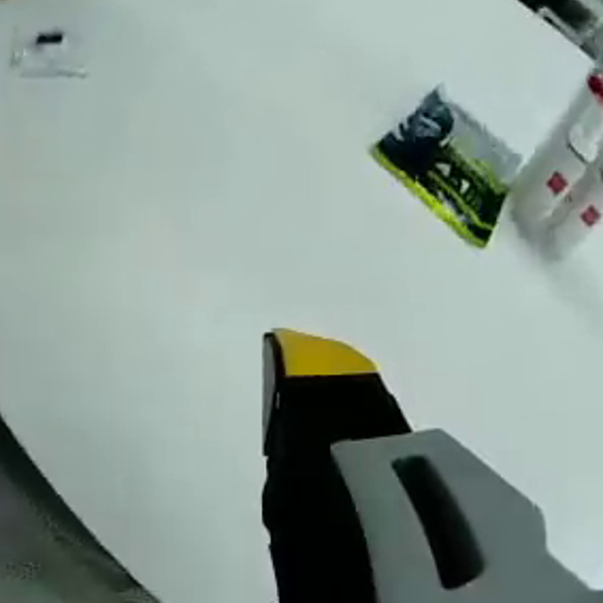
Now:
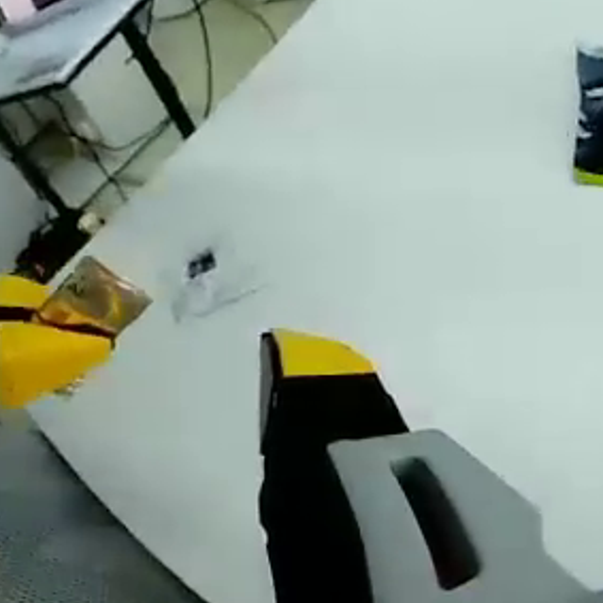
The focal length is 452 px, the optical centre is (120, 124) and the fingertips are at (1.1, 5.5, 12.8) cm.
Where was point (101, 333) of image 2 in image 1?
out of view
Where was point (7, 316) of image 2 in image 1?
out of view
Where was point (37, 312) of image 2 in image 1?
out of view
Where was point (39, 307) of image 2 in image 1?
out of view
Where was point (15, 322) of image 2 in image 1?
out of view
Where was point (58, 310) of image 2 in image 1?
out of view
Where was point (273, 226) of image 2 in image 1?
[120, 42]
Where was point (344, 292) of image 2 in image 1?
[142, 123]
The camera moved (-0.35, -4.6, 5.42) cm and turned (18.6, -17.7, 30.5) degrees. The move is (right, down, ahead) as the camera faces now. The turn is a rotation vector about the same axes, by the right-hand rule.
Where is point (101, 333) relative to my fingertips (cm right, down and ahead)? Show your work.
Same point in image 1: out of view, so can't triangulate
Depth by eye: about 13.8 cm
Right of the camera: about -0.7 cm
Down from the camera: about 6.9 cm
Offset = (right, down, depth) - fingertips = (-0.7, 6.9, 13.8) - (1.1, 5.5, 12.8) = (-1.8, 1.4, 1.0) cm
Between the fingers? maybe
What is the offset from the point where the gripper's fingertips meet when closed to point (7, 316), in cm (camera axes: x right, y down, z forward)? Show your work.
Same point in image 1: out of view, so can't triangulate
Depth by eye: about 15.3 cm
Right of the camera: about -4.2 cm
Down from the camera: about 7.1 cm
Offset = (right, down, depth) - fingertips = (-4.2, 7.1, 15.3) - (1.1, 5.5, 12.8) = (-5.3, 1.6, 2.5) cm
Between the fingers? no
